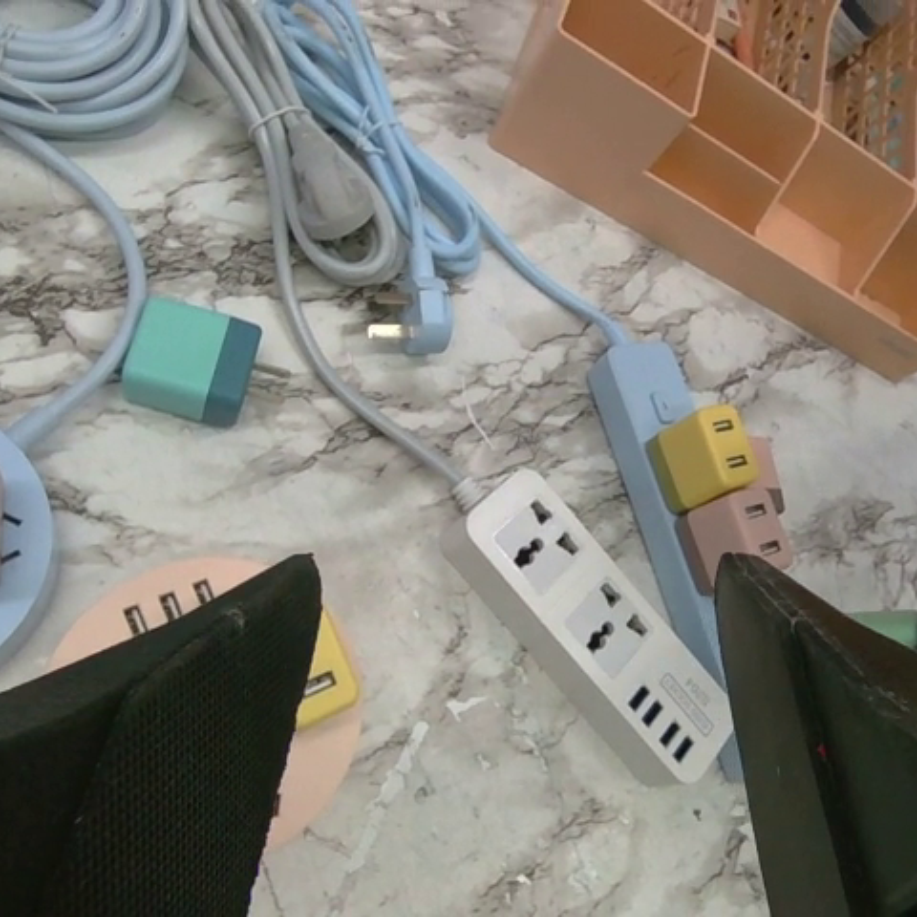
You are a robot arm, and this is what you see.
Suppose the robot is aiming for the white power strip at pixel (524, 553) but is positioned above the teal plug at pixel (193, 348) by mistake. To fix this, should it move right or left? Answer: Right.
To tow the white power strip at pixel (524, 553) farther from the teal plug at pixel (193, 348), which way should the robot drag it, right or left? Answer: Right.
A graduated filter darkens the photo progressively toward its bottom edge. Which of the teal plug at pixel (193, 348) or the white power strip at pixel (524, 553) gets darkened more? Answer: The white power strip.
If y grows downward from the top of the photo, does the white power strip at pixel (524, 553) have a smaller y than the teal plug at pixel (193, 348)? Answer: No.
